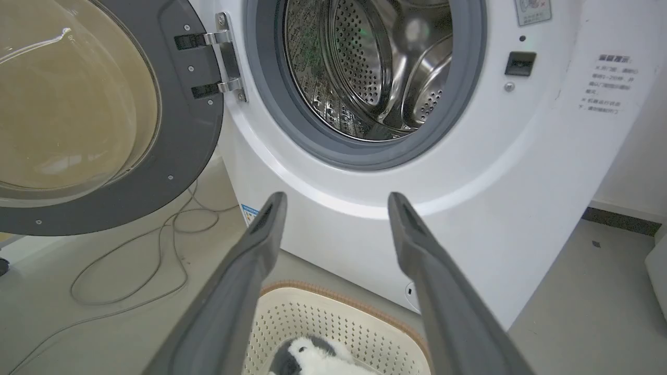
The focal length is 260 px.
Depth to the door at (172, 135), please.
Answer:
417 mm
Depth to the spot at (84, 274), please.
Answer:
676 mm
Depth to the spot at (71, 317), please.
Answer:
567 mm
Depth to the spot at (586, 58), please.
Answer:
199 mm
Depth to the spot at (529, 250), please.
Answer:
312 mm
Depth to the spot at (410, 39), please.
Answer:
614 mm
